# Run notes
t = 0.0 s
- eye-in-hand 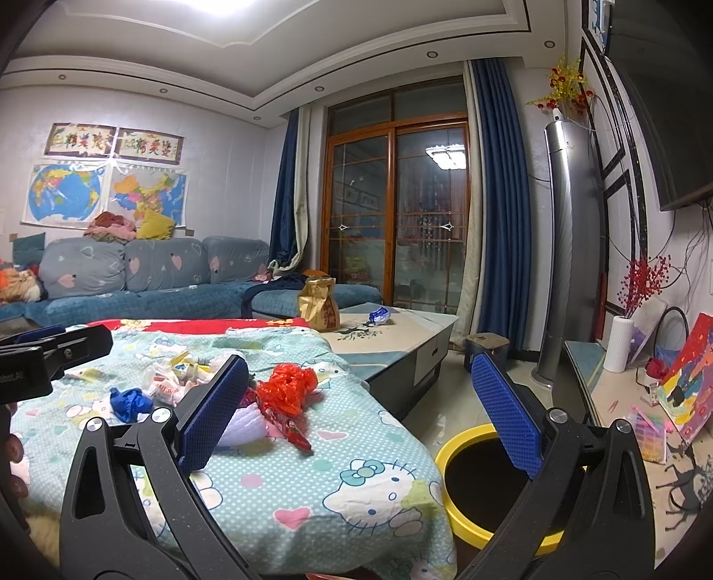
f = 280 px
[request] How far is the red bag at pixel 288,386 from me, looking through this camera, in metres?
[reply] That's 0.3 metres.
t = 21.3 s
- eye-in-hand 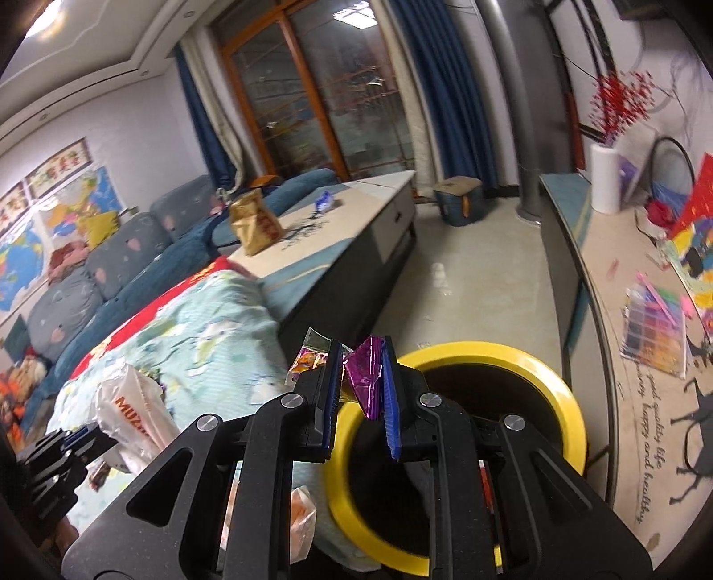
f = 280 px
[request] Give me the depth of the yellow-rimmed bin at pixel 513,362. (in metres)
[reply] Looks like 0.3 metres.
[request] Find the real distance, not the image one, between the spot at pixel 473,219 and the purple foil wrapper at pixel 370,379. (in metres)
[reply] Around 1.7 metres, point to point.
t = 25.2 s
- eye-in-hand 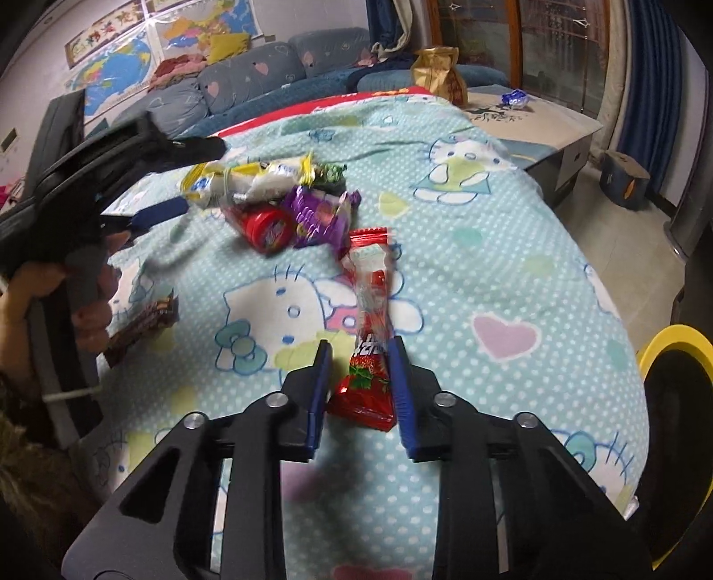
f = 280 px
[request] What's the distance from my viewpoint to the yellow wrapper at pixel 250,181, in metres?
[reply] 0.2 metres, roughly.
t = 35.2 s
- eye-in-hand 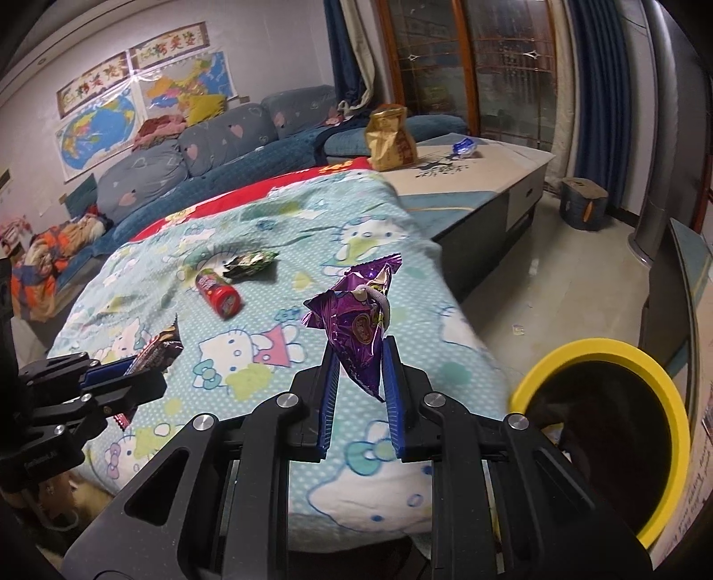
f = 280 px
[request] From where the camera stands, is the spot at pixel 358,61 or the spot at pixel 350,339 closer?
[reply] Pretty sure it's the spot at pixel 350,339.
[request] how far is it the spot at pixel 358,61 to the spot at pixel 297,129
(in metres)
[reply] I'd say 1.0 metres.
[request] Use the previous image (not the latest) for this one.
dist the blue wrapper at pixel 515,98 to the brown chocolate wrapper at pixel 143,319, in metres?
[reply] About 1.3 metres apart.
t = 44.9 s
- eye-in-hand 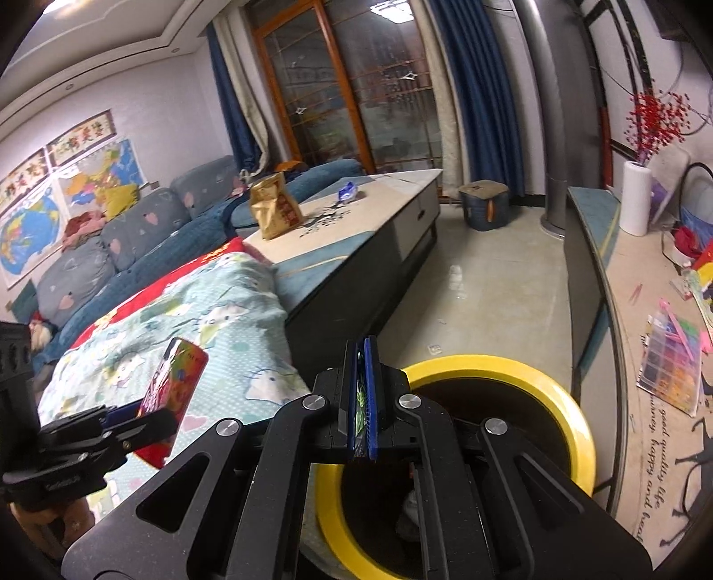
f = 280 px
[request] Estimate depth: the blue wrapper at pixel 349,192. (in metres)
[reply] The camera is 1.2 metres from the blue wrapper at pixel 349,192.
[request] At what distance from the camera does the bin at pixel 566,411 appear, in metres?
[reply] Looks like 0.2 metres.
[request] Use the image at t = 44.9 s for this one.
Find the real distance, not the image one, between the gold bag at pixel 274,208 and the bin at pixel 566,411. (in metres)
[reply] Approximately 1.1 metres.
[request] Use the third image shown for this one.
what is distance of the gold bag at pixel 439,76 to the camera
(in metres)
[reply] Its depth is about 0.7 metres.
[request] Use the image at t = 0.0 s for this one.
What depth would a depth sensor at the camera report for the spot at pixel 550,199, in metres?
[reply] Around 1.7 metres.
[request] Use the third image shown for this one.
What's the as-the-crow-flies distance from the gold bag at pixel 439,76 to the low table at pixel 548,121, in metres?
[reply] Approximately 0.5 metres.
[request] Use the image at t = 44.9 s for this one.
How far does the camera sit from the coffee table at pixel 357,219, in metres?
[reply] It's 1.0 metres away.
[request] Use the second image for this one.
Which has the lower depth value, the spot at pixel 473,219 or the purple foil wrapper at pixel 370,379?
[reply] The purple foil wrapper at pixel 370,379, by the look of it.
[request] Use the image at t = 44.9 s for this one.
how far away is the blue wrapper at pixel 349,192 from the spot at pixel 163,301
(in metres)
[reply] approx 0.9 metres
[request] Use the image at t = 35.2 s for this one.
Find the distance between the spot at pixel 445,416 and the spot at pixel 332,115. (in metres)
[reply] It's about 3.1 metres.
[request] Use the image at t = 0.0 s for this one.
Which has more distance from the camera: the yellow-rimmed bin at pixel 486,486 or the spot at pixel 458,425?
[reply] The spot at pixel 458,425 is the more distant one.
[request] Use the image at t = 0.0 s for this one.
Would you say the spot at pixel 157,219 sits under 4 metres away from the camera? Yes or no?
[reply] Yes.
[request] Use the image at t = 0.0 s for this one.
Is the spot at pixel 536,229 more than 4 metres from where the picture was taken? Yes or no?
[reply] No.
